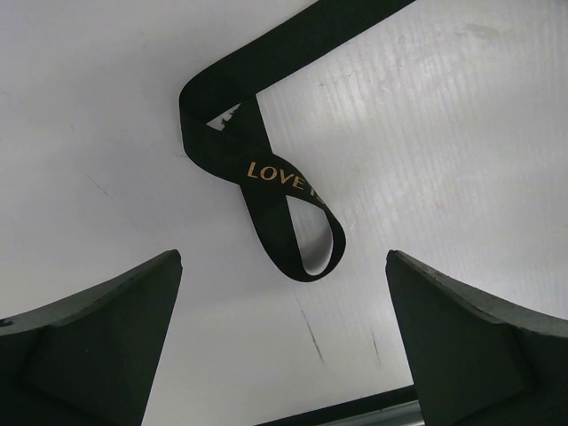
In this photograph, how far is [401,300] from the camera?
0.128 meters

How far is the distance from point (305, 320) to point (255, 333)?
3.8cm

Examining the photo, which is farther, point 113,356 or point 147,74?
point 147,74

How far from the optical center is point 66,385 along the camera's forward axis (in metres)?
0.073

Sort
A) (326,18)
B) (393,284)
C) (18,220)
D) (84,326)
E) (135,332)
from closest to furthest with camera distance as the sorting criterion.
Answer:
(84,326) < (135,332) < (393,284) < (326,18) < (18,220)

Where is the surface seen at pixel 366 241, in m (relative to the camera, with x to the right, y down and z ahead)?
(0.053, 0.015, 0.226)

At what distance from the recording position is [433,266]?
232 mm

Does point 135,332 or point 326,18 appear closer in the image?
point 135,332

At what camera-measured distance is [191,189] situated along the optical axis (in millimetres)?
214

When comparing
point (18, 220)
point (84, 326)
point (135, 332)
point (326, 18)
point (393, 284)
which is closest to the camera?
point (84, 326)

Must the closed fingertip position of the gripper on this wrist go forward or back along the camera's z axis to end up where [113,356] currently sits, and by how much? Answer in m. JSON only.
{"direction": "back", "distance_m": 0.057}

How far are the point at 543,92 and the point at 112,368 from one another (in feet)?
0.799

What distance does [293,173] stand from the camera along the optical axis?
206 millimetres

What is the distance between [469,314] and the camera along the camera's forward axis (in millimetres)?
81

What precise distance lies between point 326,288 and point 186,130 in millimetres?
136

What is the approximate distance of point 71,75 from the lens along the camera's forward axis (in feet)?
0.631

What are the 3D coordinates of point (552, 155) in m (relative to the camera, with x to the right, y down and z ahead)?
(0.160, -0.038, 0.206)

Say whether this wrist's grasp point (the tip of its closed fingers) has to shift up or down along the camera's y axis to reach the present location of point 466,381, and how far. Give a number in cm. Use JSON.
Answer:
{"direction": "down", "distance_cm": 2.2}

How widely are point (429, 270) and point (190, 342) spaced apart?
196mm

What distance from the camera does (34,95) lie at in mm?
196

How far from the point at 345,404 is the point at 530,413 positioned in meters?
0.237

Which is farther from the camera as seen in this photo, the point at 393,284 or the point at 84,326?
the point at 393,284

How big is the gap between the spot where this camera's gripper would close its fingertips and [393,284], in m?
0.047

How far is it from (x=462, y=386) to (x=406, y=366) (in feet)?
0.647

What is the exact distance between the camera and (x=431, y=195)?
0.706 ft

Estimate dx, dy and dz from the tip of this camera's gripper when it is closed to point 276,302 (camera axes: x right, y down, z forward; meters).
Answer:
(-0.005, 0.041, 0.092)

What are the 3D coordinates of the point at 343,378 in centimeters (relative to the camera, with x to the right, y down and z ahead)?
(4.4, 12.2, 26.5)
